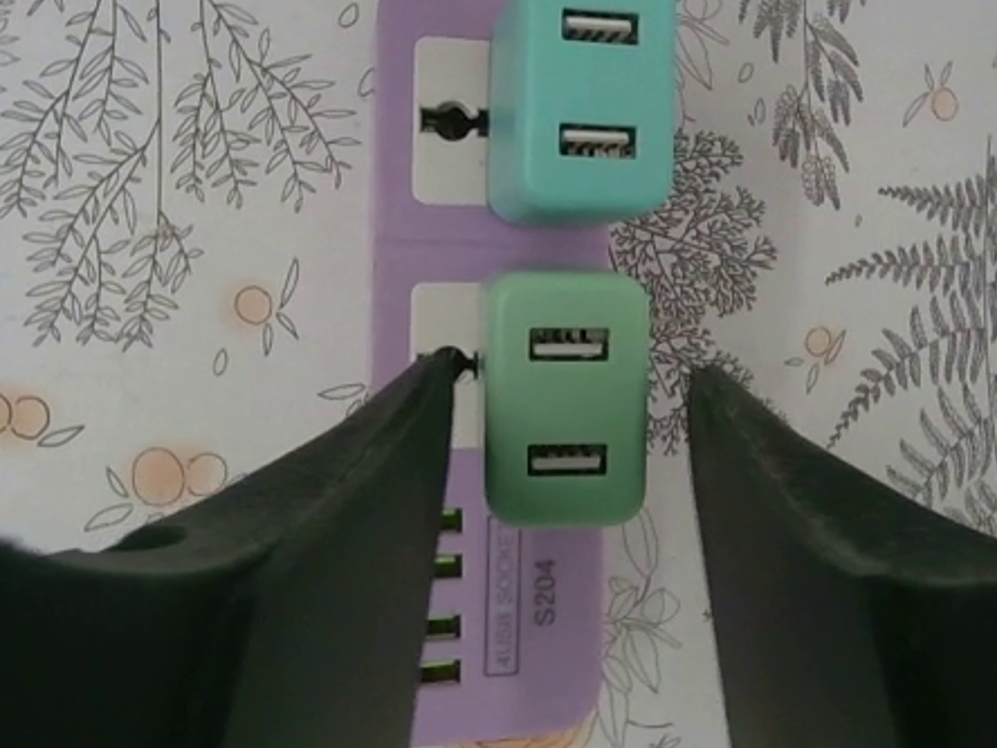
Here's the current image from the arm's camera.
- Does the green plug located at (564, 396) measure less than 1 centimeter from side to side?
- No.
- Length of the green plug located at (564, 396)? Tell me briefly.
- The span of the green plug located at (564, 396) along its longest direction is 4.0 centimeters.
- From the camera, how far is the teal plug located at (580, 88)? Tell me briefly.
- The teal plug located at (580, 88) is at a depth of 13.8 centimeters.
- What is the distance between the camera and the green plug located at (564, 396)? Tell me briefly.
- The distance between the lens and the green plug located at (564, 396) is 13.7 centimeters.
